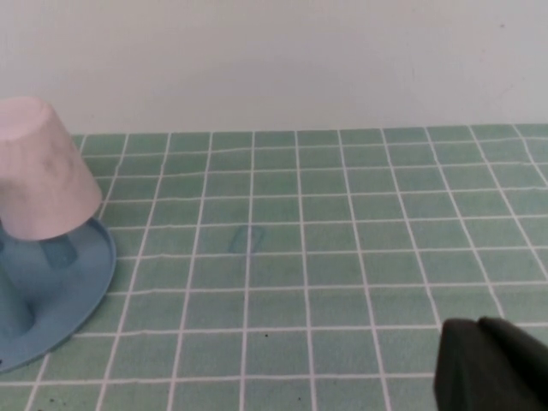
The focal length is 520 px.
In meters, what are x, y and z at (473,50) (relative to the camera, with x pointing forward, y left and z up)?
(0.520, -0.205, 0.161)

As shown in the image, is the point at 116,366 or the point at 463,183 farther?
the point at 463,183

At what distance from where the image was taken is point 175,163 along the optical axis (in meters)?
0.56

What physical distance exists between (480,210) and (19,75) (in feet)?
1.60

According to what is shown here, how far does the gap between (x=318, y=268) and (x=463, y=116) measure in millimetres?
271

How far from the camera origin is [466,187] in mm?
504

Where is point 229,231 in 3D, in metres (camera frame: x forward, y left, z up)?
(0.473, 0.034, -0.018)

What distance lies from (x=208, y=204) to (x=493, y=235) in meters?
0.26

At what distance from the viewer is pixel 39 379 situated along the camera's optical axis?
0.37 m

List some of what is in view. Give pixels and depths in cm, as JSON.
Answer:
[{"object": "stand", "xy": [82, 274], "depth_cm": 43.5}]

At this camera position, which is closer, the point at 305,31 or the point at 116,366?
the point at 116,366

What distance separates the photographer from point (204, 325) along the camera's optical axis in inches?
15.55

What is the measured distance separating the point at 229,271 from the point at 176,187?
13.2 centimetres

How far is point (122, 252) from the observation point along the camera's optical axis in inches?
18.10

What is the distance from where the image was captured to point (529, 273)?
0.42m

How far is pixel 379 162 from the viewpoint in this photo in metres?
0.54

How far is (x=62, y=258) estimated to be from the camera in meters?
0.44
